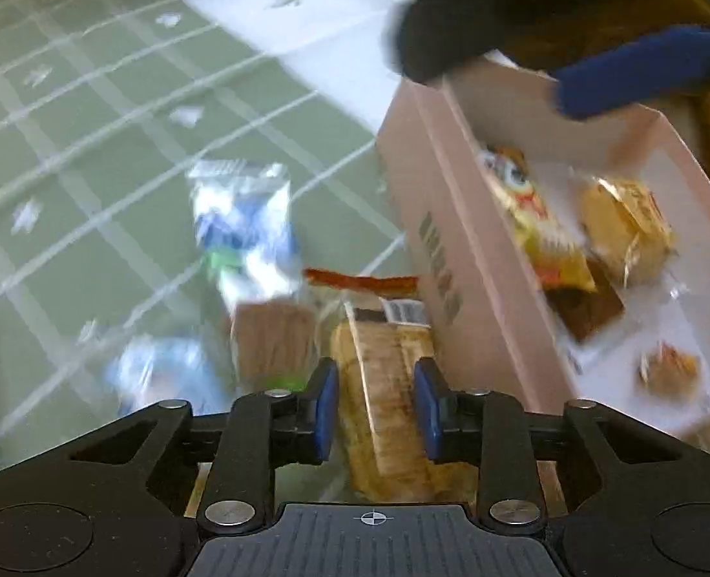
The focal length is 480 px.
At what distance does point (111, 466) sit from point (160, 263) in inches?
5.33

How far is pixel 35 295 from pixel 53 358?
29 millimetres

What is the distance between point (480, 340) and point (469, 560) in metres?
0.13

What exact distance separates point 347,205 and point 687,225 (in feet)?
0.75

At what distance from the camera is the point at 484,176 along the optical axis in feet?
0.56

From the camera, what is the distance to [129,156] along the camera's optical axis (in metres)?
0.21

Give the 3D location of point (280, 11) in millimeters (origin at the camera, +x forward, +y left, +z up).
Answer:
(309, 57, 201)

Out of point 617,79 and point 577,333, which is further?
point 577,333

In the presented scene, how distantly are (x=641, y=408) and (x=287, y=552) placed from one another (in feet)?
0.76

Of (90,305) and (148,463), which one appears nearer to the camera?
(148,463)

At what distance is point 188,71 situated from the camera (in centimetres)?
25.2

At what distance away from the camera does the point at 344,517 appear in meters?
0.06

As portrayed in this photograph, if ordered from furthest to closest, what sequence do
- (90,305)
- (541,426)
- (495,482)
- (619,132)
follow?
(619,132) > (90,305) > (541,426) > (495,482)

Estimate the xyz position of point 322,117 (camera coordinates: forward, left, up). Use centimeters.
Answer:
(26.1, 1.9, 9.6)

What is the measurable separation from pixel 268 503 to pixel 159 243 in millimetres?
154

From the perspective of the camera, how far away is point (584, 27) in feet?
1.78

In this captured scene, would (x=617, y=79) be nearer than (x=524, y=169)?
Yes

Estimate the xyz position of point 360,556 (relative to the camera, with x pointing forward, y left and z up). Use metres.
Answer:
(0.055, 0.000, -0.034)

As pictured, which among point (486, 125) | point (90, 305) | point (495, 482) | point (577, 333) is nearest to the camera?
point (495, 482)

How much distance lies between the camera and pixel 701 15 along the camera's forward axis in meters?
0.46

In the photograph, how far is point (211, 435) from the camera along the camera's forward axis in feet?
0.29

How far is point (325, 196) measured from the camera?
0.760 ft

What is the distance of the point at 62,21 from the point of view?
24.7 centimetres
